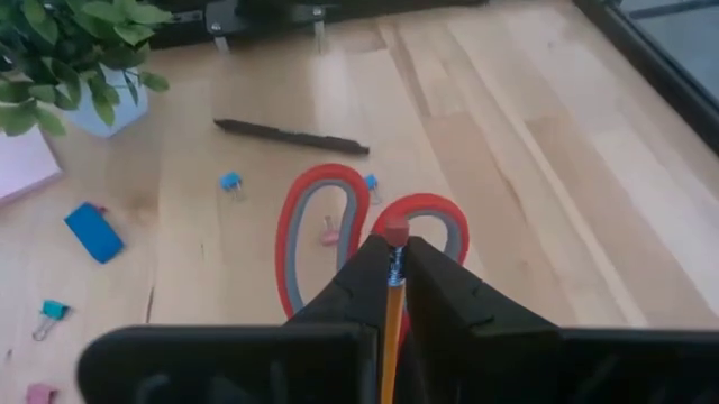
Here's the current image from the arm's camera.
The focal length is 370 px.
**Question:** depth from camera for the blue eraser @ 92,231
I need it in centimeters.
**Answer:** 27.5 cm or so.

**Question:** From this vantage point, how far off is the dark pen @ 291,136, in centimeters?
**Answer:** Maybe 32.7 cm.

**Question:** camera to the potted plant @ 82,55 distance pls
I need it in centimeters.
**Answer:** 26.1 cm, roughly.

**Question:** Is the surface at 66,113 nearer the camera than the surface at 421,319, or is it the reverse?
**Answer:** The nearer one is the surface at 421,319.

